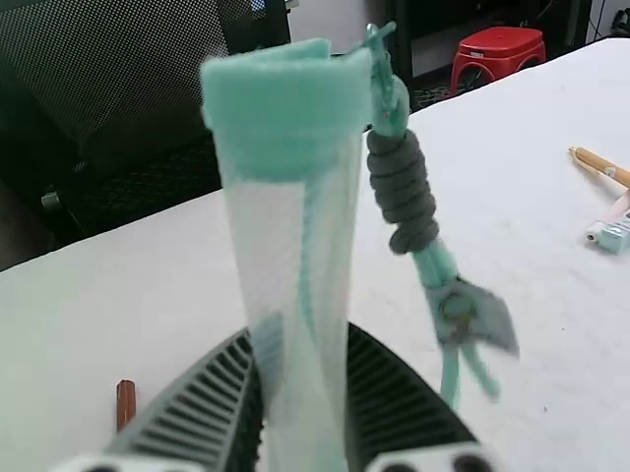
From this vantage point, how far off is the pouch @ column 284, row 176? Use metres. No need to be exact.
0.11 metres
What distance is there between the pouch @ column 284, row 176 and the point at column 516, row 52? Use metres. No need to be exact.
1.75 metres
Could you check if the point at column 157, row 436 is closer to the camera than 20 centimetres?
Yes
